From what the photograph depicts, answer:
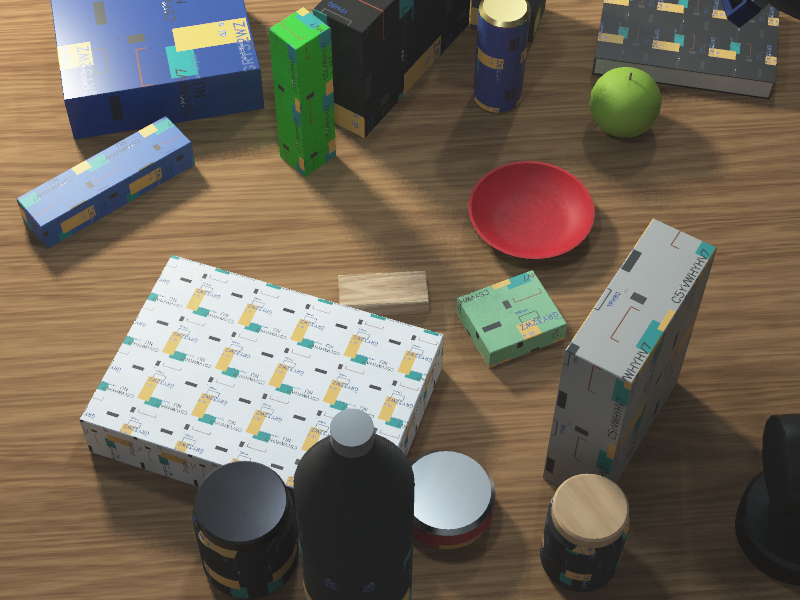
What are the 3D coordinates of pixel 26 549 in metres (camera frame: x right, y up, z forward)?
(-0.327, -0.218, 1.288)

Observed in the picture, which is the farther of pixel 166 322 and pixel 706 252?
pixel 166 322

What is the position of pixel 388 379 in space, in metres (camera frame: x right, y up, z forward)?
(-0.010, -0.072, 1.326)

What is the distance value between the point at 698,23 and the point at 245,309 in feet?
2.074

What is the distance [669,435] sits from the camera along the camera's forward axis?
53.55 inches

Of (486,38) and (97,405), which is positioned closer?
(97,405)

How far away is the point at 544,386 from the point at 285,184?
0.356 m

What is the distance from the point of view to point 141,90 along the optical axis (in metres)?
1.531

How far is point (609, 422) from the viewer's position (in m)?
1.204

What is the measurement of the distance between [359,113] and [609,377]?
508 mm

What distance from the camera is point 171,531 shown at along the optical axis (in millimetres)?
1299

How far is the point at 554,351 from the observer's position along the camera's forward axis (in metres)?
1.414

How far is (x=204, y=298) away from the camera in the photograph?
1377 millimetres

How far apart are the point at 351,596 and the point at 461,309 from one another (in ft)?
1.247

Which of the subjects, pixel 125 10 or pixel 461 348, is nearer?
pixel 461 348

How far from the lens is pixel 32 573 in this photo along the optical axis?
50.20 inches

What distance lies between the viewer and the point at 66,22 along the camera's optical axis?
1.584 metres
